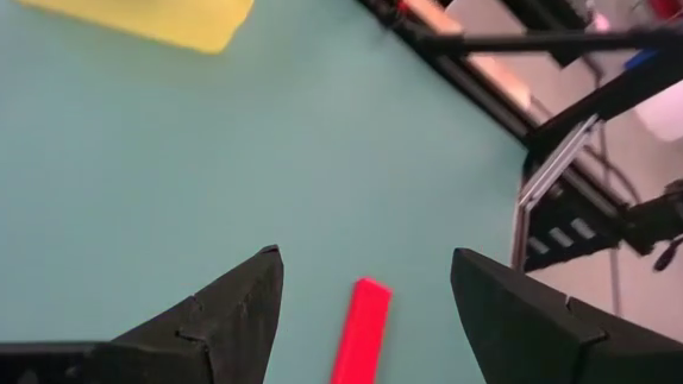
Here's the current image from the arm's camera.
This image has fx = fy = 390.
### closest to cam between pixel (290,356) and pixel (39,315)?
pixel (39,315)

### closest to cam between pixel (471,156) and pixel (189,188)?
pixel (189,188)

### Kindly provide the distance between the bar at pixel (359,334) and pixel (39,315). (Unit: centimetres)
21.1 cm

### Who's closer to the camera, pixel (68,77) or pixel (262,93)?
pixel (68,77)

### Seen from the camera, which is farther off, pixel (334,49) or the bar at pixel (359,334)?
pixel (334,49)

